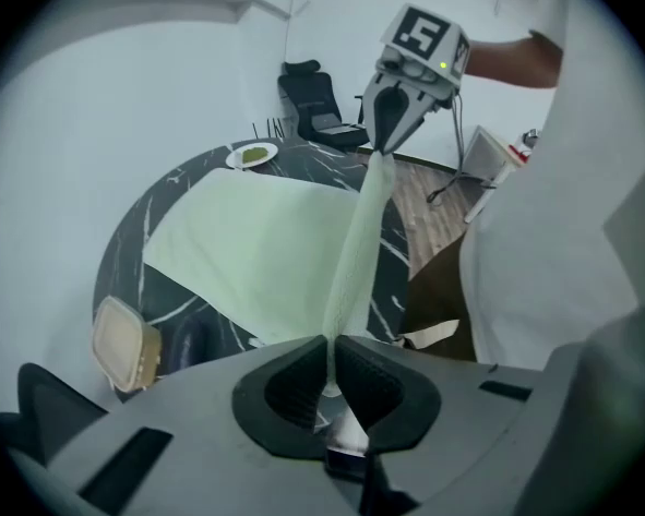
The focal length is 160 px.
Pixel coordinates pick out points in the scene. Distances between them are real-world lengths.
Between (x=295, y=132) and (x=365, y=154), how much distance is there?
2.828ft

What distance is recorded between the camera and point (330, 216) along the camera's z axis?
301 mm

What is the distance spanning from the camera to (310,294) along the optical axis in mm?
230

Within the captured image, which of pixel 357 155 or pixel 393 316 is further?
pixel 357 155

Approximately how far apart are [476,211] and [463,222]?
165 mm

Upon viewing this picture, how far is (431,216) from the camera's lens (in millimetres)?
1283

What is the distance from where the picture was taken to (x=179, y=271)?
0.805ft

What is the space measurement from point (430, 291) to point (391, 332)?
0.237m

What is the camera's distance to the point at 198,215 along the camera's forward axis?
1.021 feet

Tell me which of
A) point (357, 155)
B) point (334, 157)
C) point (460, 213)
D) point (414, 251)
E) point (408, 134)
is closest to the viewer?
point (408, 134)

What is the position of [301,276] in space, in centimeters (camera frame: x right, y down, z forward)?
(-3.1, 2.8, 24.2)

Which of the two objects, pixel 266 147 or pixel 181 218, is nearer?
pixel 181 218

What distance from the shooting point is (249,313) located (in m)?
0.215

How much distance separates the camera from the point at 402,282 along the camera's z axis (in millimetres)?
242

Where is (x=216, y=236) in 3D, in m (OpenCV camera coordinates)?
(-0.200, -0.041, 0.280)

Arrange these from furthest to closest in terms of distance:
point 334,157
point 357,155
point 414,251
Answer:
point 357,155 → point 414,251 → point 334,157

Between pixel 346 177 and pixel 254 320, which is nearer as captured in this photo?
pixel 254 320

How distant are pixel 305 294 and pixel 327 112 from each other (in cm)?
172.5

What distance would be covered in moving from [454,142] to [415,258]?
1676 mm

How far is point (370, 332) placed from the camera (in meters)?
0.205

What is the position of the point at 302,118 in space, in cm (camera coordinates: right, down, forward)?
(-16.2, -111.3, 107.2)

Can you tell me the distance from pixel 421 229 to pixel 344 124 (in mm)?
1175

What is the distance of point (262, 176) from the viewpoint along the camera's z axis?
1.222 ft
